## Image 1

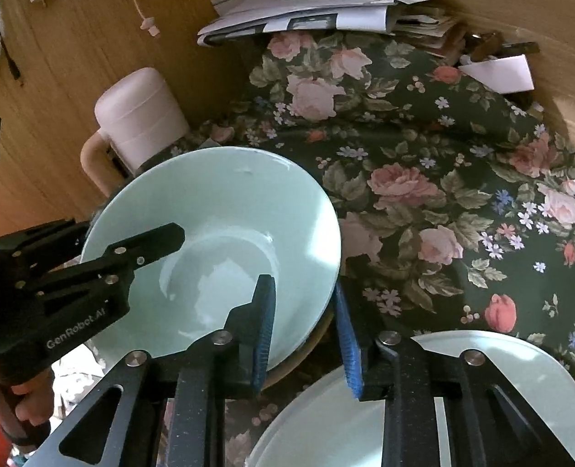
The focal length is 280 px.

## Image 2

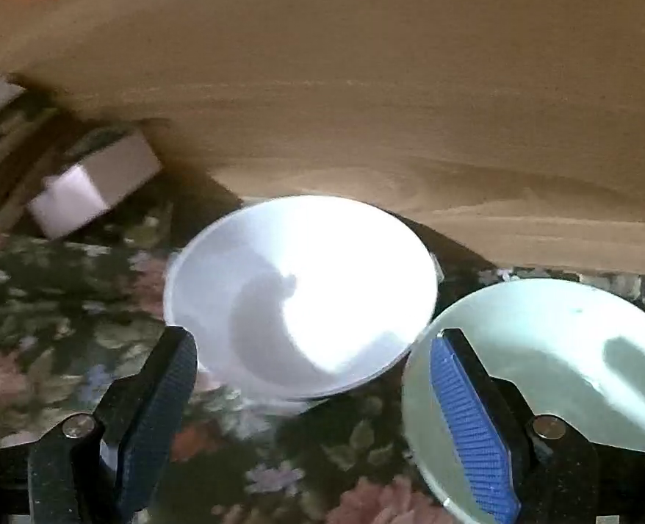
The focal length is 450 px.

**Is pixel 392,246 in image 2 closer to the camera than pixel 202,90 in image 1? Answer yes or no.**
Yes.

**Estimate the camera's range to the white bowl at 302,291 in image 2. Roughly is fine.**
~30 centimeters.

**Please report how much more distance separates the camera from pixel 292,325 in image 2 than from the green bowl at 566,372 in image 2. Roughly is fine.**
~6 centimeters.

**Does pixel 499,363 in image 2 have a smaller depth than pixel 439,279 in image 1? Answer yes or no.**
No.

